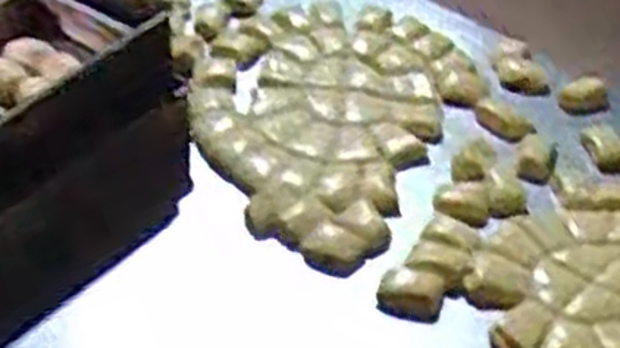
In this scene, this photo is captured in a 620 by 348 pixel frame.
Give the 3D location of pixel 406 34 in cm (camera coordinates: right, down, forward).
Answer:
(8.5, -12.4, 94.7)

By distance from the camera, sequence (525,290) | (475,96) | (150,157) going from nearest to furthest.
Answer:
1. (525,290)
2. (150,157)
3. (475,96)

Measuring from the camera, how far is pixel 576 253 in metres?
0.752

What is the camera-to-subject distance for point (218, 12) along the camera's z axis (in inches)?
38.47

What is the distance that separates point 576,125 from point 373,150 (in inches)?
6.65

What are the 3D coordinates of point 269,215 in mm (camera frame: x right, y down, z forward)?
(-29, 30, 791)

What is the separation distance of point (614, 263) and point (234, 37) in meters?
0.395

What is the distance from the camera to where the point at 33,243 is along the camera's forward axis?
2.414 ft

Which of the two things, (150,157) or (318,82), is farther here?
(318,82)

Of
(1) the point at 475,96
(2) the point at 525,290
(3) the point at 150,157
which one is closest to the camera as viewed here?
(2) the point at 525,290

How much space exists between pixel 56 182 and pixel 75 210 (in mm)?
24

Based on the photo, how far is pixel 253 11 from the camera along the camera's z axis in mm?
982

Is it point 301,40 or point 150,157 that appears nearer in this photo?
point 150,157

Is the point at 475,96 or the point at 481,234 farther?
the point at 475,96

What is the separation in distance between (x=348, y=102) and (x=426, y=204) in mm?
131

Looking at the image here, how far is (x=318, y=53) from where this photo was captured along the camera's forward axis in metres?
0.923

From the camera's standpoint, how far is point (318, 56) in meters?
0.919

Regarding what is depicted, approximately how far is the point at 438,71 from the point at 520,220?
6.95 inches

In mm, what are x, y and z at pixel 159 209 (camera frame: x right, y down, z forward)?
(-108, 25, 798)

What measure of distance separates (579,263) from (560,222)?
0.152ft

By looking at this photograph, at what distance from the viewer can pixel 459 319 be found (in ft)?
2.369

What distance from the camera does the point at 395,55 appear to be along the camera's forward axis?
3.043 feet

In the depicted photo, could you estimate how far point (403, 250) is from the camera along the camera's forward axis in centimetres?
75.7
